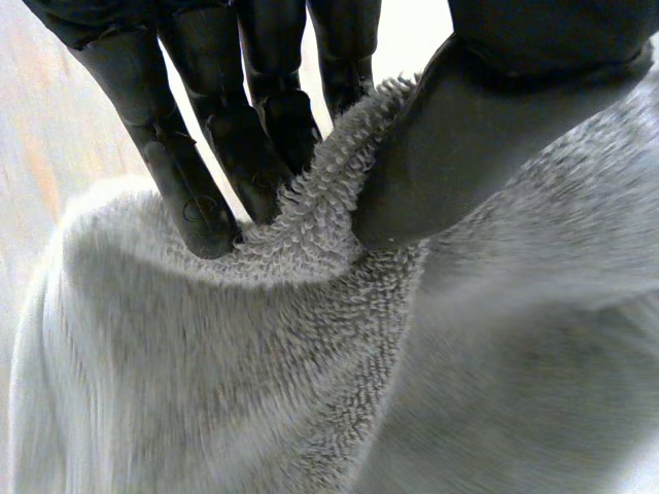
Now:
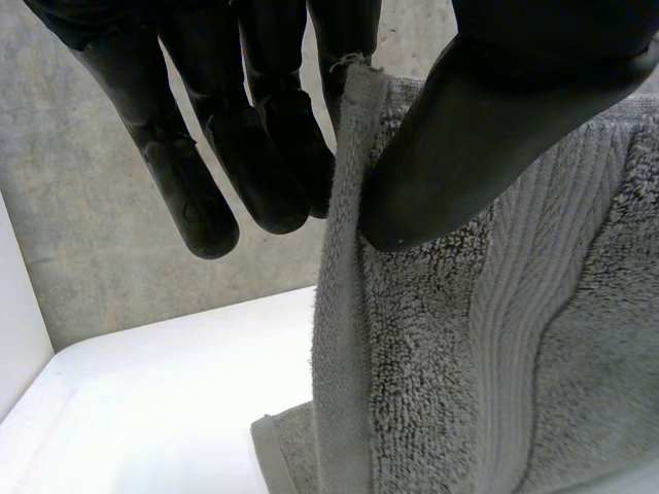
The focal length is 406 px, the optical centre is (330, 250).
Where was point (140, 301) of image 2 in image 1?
out of view
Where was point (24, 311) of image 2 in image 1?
out of view
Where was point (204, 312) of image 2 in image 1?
out of view
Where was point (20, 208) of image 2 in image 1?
out of view
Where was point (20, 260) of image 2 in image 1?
out of view
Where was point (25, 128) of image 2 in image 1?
out of view
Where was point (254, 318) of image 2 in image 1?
out of view
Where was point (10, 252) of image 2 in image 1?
out of view
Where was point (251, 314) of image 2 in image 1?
out of view
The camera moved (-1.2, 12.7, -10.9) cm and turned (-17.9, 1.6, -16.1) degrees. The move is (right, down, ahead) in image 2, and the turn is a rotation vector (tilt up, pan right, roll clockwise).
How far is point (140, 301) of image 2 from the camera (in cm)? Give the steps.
Same point in image 1: out of view, so can't triangulate
Depth by eye ≈ 65.7 cm
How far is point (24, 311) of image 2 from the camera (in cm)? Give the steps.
Same point in image 1: out of view, so can't triangulate
Depth by eye ≈ 56.3 cm
